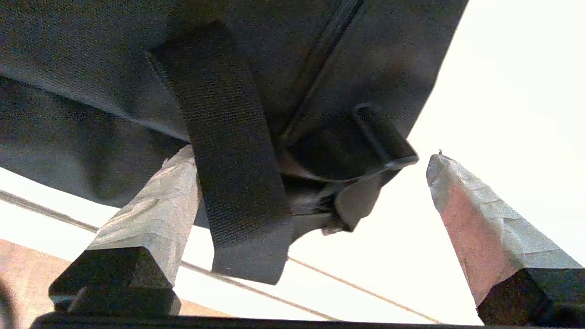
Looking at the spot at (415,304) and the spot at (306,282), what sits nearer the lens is the spot at (306,282).
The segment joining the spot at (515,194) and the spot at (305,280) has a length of 0.275 meters.
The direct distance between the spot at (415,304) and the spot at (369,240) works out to 0.121 meters.
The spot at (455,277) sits 0.359 meters from the camera.
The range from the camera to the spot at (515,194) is 0.353 meters.
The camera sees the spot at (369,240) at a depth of 0.299 meters.
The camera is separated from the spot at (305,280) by 0.283 meters.
